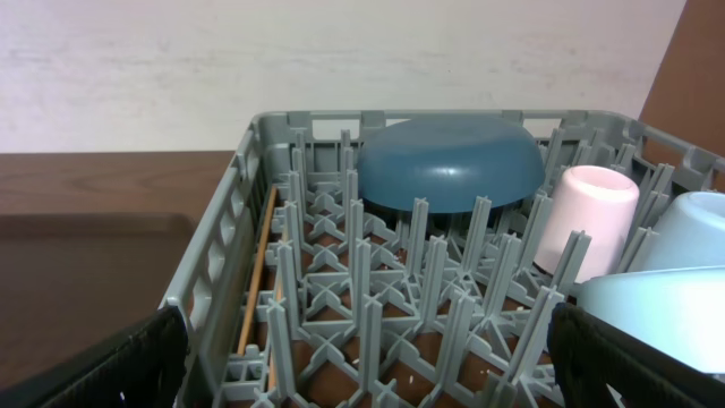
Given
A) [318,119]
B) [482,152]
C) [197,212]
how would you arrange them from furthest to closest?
1. [318,119]
2. [197,212]
3. [482,152]

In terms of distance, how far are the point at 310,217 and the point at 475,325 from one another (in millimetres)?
206

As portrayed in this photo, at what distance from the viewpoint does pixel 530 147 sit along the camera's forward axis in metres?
0.351

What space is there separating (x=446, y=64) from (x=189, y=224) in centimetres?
42.0

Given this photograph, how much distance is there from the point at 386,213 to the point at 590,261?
0.674ft

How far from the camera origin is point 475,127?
0.382 meters

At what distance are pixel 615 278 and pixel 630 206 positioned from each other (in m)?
0.104

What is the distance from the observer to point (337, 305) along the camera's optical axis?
0.300m

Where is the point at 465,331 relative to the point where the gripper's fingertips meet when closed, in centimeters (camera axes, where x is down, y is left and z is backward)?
(4.4, -6.5, -12.9)

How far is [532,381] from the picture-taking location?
0.247 meters

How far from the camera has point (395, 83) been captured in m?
0.559

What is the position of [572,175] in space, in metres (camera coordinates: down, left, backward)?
(-0.023, -0.181, -0.310)

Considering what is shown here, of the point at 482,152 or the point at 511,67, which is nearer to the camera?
the point at 482,152

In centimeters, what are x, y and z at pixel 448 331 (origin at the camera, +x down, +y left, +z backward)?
(8.1, -5.6, -23.0)

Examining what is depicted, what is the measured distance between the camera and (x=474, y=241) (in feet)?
1.064

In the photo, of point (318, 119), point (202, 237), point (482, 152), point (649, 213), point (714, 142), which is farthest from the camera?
point (714, 142)

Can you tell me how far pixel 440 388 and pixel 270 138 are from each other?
34.8cm

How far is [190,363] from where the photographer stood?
0.670 feet

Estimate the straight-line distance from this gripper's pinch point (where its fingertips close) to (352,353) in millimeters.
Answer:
198

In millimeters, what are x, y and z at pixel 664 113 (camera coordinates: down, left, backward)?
(-139, -479, -571)

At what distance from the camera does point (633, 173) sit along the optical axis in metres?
0.460

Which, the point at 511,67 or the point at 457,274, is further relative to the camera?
the point at 511,67

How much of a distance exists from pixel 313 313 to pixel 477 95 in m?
0.438

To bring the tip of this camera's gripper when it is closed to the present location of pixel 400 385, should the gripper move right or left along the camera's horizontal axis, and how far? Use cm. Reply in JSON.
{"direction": "right", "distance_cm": 2.9}

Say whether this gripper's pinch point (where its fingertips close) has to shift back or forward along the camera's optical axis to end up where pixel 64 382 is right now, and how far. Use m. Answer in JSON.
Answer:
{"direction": "back", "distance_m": 0.036}

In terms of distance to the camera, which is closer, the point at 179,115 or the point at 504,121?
the point at 504,121

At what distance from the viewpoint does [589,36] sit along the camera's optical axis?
1.770 feet
